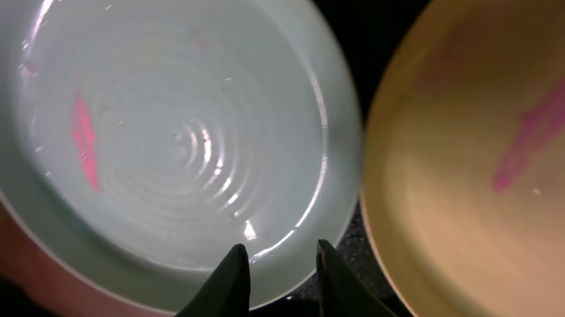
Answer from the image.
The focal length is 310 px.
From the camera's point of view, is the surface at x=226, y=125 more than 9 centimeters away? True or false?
True
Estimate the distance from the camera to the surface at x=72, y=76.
14.2 centimeters
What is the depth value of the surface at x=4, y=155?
15.3 centimeters
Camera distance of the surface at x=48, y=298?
23.4 centimeters
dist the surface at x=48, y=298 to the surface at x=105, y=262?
11.0 centimeters
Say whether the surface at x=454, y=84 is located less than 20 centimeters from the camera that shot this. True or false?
True
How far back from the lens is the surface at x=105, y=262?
17.7 centimeters
